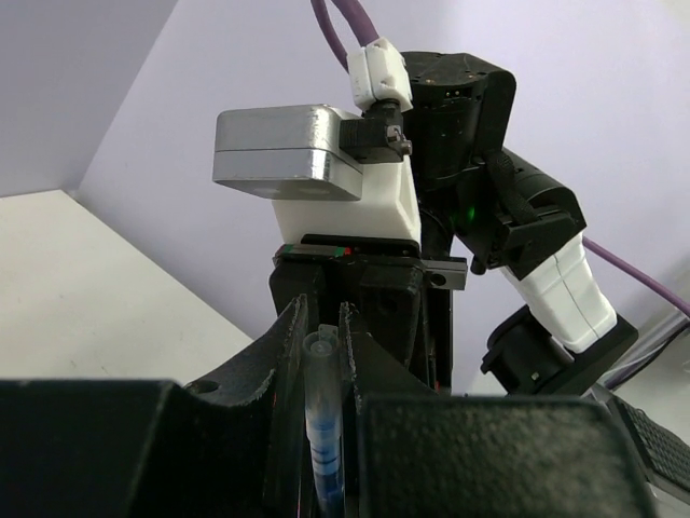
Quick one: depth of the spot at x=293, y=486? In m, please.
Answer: Approximately 0.100 meters
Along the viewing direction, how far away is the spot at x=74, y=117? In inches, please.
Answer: Approximately 27.6 inches
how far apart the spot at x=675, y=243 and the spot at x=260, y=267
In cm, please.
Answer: Approximately 76.6 centimeters
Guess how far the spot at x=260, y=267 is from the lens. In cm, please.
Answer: Approximately 83.1 centimeters
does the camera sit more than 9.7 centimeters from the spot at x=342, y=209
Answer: Yes
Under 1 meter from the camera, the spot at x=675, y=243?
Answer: Yes
